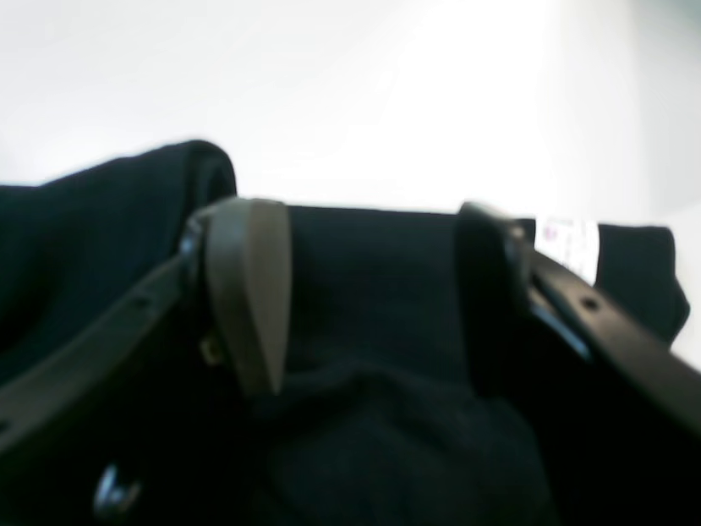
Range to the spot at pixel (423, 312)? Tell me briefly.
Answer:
It's about 21.5 cm away.
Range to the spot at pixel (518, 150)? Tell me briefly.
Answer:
It's about 26.0 cm away.
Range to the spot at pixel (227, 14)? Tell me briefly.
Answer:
It's about 28.6 cm away.
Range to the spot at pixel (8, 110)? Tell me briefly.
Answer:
It's about 25.6 cm away.
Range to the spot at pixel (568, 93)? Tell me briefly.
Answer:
It's about 27.7 cm away.
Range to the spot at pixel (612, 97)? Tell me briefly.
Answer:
It's about 27.7 cm away.
